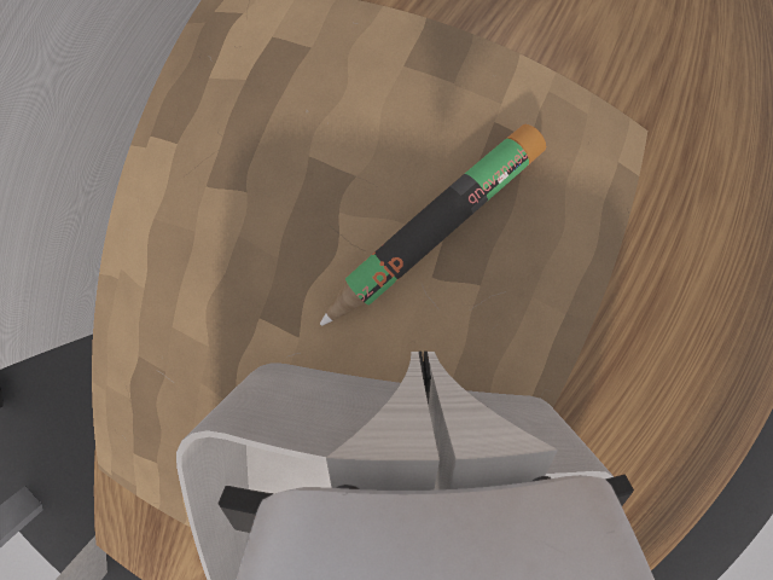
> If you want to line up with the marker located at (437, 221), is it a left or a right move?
right
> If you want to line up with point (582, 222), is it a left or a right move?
right
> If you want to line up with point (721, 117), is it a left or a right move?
right
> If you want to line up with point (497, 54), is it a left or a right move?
right
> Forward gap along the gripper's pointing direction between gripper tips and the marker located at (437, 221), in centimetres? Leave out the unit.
6.1
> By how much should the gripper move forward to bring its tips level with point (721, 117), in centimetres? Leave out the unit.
10.6
